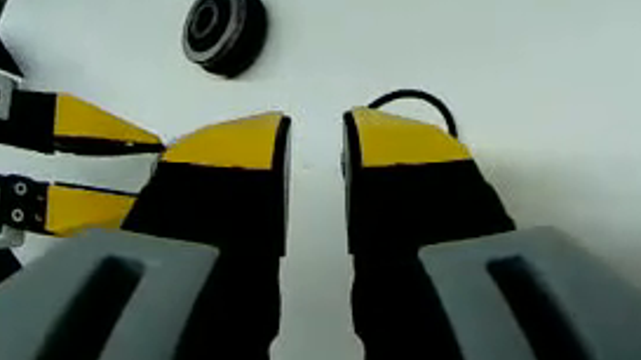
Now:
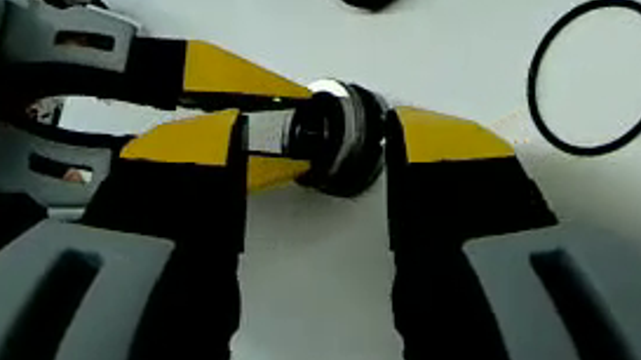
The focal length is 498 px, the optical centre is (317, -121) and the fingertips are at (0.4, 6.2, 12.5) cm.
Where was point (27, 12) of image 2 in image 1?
out of view
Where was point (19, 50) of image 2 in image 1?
out of view
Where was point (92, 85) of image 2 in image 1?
out of view
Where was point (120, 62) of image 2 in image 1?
[4, 111]
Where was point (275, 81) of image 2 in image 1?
[130, 129]
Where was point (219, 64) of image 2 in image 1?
[83, 114]
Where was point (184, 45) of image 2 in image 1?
[54, 98]
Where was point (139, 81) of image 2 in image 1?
[20, 127]
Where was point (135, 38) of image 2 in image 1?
[15, 91]
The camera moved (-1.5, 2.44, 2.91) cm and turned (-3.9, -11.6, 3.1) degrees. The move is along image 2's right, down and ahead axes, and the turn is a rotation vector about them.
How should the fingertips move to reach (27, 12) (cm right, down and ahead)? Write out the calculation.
Match in image 1: out of view, so can't triangulate
Depth by eye ≈ 17.4 cm
Right of the camera ≈ -11.9 cm
Down from the camera ≈ 5.4 cm
From the fingertips = (right, down, depth) - fingertips = (-11.9, 5.4, 17.4) - (0.4, 6.2, 12.5) = (-12.3, -0.8, 4.9) cm
Between the fingers? no
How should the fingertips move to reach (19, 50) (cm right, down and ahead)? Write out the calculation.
Match in image 1: out of view, so can't triangulate
Depth by eye ≈ 16.4 cm
Right of the camera ≈ -11.8 cm
Down from the camera ≈ 6.8 cm
From the fingertips = (right, down, depth) - fingertips = (-11.8, 6.8, 16.4) - (0.4, 6.2, 12.5) = (-12.2, 0.6, 3.9) cm
Between the fingers? no
